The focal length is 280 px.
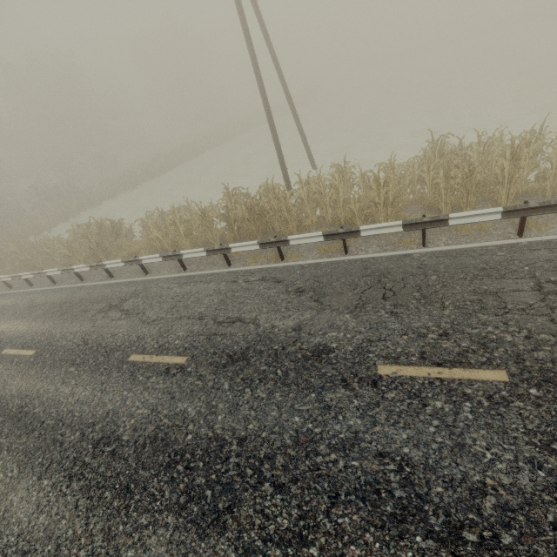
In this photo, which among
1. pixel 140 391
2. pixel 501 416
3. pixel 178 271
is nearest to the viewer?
pixel 501 416

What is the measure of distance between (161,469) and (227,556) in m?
1.70

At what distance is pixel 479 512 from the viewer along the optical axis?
306 cm

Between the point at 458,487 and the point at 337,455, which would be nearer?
the point at 458,487

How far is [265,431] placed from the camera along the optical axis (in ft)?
14.6

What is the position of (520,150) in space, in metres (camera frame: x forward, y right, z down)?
(6.51, 5.67, -2.98)

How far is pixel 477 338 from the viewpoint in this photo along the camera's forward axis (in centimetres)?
461

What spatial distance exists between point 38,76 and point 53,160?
10475 millimetres

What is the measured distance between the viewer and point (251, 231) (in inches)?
416

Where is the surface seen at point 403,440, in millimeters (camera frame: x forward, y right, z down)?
(3787, 1698, 2207)

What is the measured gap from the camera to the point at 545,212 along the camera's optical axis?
231 inches

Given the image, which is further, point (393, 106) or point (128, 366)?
point (393, 106)

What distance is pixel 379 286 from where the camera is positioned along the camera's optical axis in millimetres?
6340

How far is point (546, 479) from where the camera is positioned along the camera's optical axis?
309 cm

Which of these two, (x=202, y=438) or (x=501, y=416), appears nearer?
(x=501, y=416)

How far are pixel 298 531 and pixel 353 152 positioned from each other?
19.3 metres

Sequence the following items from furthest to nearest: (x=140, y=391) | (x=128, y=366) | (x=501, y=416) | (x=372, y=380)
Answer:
(x=128, y=366) → (x=140, y=391) → (x=372, y=380) → (x=501, y=416)

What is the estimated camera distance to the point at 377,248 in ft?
26.0

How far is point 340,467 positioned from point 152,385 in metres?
4.17

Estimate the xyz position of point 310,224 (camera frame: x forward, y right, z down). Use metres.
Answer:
(9.75, 1.11, -1.87)

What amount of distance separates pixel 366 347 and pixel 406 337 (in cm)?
72

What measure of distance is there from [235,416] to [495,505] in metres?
3.60

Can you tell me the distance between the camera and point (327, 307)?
6273 millimetres
